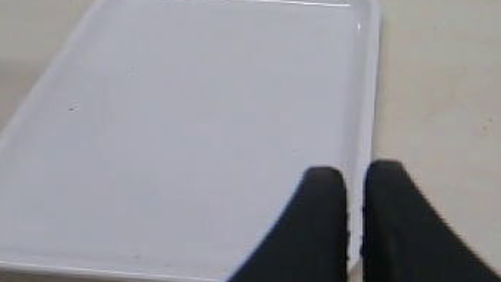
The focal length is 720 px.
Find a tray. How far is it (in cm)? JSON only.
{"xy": [168, 135], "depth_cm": 41.9}
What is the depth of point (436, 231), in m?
0.09
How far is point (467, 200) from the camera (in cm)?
38.3
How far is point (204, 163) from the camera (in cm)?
40.1
